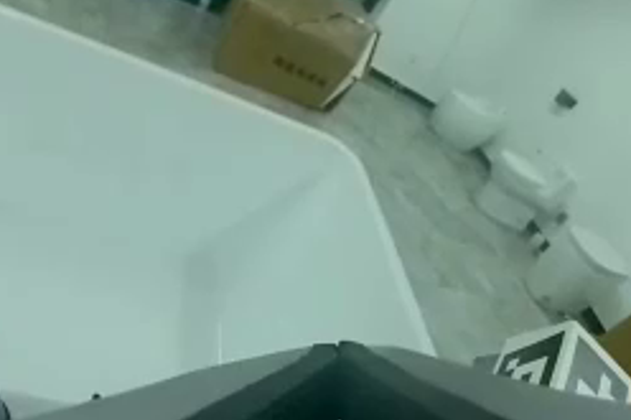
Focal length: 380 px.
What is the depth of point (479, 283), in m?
1.967
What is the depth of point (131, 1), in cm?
222.7
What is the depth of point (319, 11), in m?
2.147
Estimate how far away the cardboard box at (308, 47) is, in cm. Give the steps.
Actual span ≈ 85.2 cm
Edge pixels: (230, 8), (362, 74)
Span in pixels = √((362 - 230)² + (74 - 8)²) = 148 px
Depth = focal length × actual span / span in pixels = 380 × 85.2 / 148 = 218.8 cm
